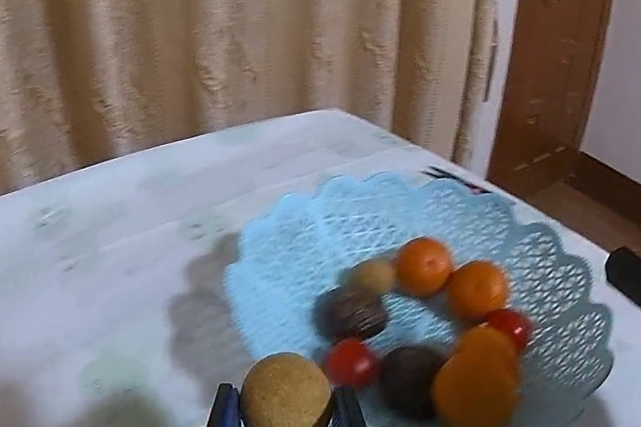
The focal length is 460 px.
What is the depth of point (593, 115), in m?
1.876
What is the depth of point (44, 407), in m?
0.229
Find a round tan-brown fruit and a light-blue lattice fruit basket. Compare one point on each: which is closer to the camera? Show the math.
Round tan-brown fruit: at (285, 400), depth ≈ 11.2 cm
Light-blue lattice fruit basket: at (561, 265), depth ≈ 25.5 cm
Compare the depths: 11.2 < 25.5
Closer to the camera: round tan-brown fruit
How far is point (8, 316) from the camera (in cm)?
28.2
